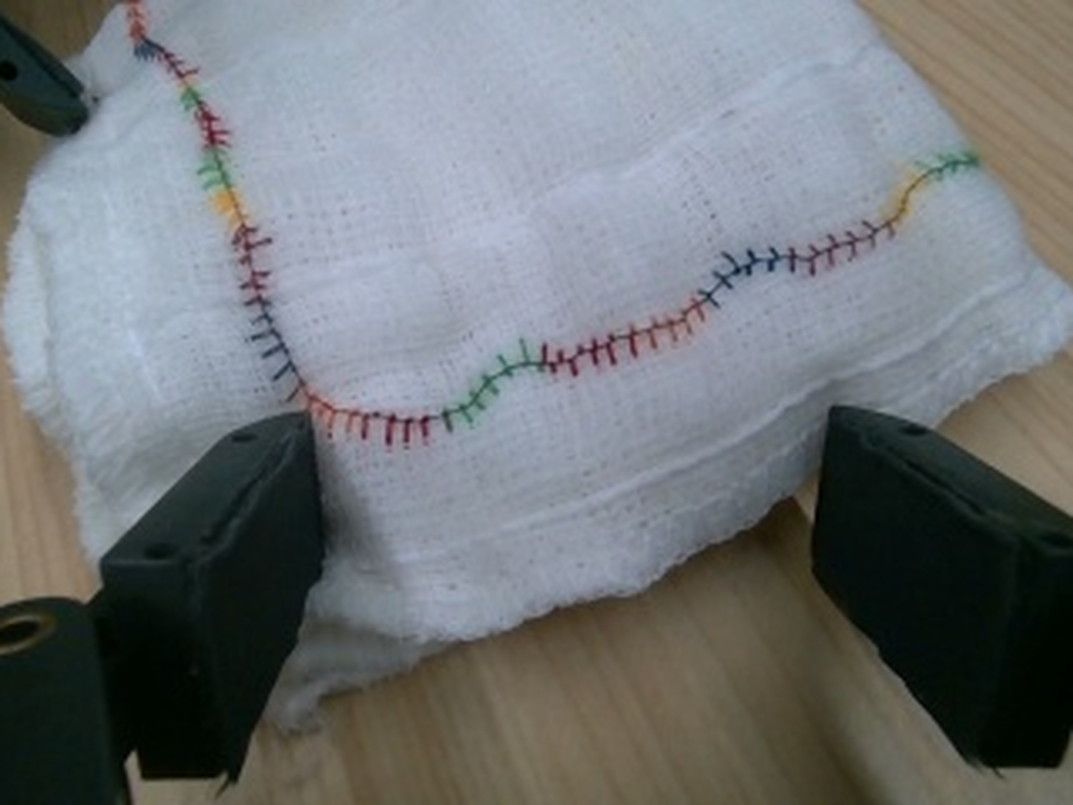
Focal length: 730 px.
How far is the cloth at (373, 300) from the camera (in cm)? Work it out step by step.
Physical span ≈ 12.5 cm
Edges: (46, 429), (924, 84)
Span in the image = √((924 − 46)² + (429 − 84)²) = 943 px
Depth = focal length × physical span ÷ span in the image = 730 × 12.5 ÷ 943 = 9.7 cm
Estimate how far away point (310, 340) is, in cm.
9.6
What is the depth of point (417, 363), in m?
0.098
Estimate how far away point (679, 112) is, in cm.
9.6
